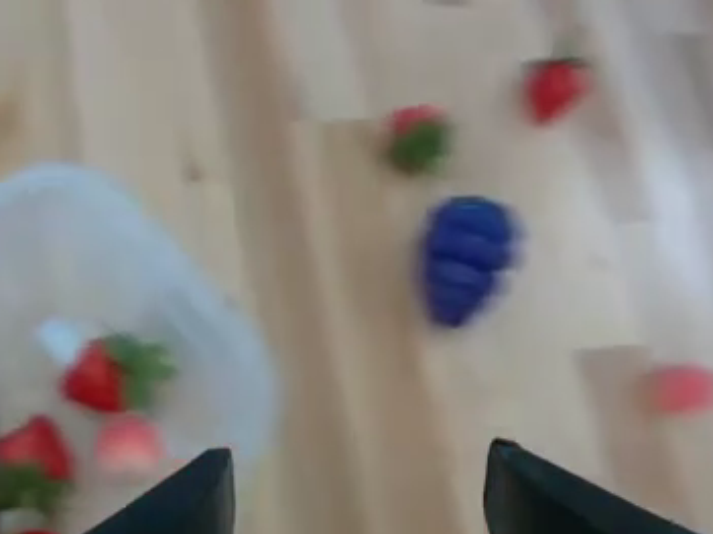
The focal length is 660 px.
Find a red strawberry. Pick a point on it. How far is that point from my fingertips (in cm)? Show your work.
Where the fingertips would meet: pixel (356, 474), depth ≈ 11.0 cm
Red strawberry: pixel (557, 86), depth ≈ 38.1 cm
Ahead = object depth - fingertip depth = 38.1 - 11.0 = 27.1 cm
Right of the fingertips ≈ 14.3 cm
Down from the fingertips ≈ -17.9 cm
Distance = √(ahead² + right² + down²) = √(27.1² + 14.3² + (-17.9)²) = 35.5 cm
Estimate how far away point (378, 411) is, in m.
0.32
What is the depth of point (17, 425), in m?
0.28
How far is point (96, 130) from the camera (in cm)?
33.0
